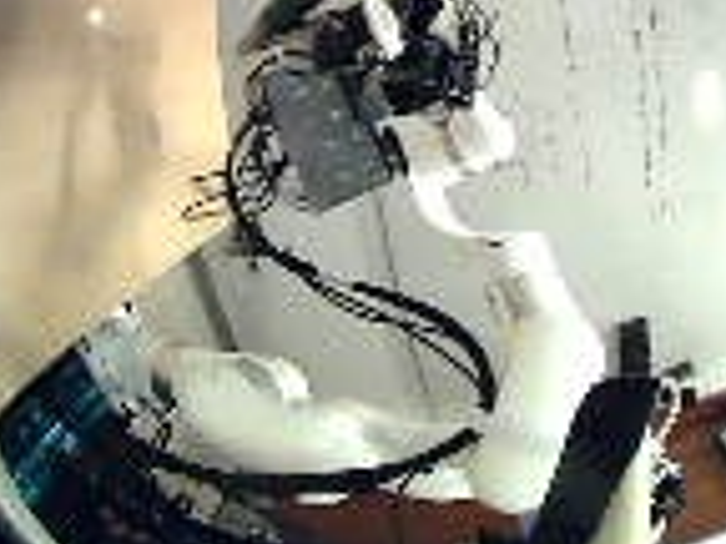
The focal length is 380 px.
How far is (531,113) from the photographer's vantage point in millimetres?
965

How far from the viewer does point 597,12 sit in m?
0.750

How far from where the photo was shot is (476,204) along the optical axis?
115.9 centimetres

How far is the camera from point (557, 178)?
104.4cm

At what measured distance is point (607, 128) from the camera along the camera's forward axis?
0.918m

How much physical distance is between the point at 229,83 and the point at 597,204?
4.142ft

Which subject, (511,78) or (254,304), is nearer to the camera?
(511,78)

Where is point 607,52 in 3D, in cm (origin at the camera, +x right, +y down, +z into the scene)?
(67.5, -58.3, 80.3)

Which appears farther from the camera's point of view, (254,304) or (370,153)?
(254,304)

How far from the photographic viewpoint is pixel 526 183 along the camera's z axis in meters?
1.079

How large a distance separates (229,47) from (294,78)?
1.223 metres

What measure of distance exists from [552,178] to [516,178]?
0.110 m

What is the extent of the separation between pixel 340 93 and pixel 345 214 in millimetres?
1135

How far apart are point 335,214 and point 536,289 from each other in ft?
3.285

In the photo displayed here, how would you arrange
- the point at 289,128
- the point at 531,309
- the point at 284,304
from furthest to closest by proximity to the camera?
1. the point at 284,304
2. the point at 531,309
3. the point at 289,128

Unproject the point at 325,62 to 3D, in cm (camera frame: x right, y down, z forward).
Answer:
(-2.6, -10.4, 18.9)

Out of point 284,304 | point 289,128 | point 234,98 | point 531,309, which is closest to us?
point 289,128

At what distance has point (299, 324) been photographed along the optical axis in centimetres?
163.1

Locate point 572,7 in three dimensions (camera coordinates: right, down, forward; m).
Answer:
(0.551, -0.706, 0.767)

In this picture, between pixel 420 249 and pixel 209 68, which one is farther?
pixel 420 249

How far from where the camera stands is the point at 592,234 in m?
1.106

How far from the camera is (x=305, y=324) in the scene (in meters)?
1.622

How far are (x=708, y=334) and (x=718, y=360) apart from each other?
196mm
